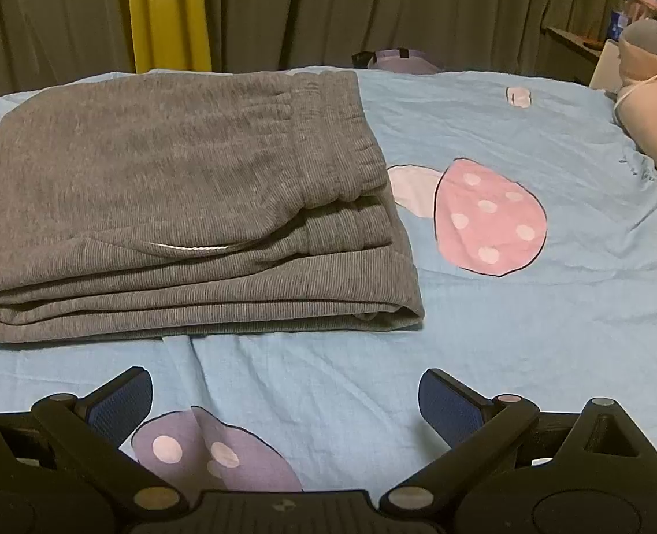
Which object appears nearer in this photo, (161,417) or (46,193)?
(161,417)

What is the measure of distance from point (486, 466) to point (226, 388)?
175 millimetres

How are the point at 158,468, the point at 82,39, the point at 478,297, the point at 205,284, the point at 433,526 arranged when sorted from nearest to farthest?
the point at 433,526 < the point at 158,468 < the point at 205,284 < the point at 478,297 < the point at 82,39

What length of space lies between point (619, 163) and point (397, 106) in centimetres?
28.4

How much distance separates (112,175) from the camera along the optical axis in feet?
0.90

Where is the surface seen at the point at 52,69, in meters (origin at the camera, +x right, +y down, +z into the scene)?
(-0.797, -0.595, 0.986)

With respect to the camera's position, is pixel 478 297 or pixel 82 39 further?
pixel 82 39

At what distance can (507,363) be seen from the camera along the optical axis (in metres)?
0.25

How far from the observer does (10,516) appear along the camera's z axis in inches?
1.60

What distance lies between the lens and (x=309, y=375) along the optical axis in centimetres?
23.1

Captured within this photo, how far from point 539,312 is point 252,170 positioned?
21.7cm

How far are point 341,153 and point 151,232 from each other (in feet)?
0.38

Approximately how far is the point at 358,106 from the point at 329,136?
44 millimetres

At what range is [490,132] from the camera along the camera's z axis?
444 millimetres

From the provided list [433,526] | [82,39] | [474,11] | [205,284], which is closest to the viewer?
[433,526]

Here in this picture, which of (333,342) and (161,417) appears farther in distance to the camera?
(333,342)

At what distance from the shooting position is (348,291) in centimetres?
23.9

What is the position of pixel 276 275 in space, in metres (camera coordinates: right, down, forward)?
(-0.029, 0.005, 0.239)

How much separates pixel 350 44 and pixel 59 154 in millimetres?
1108

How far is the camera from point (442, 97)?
50.9 cm

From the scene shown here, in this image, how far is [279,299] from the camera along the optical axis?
23.6 cm

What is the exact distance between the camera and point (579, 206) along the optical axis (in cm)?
35.8

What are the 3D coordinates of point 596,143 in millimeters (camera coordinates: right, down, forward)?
(345, -155, 456)
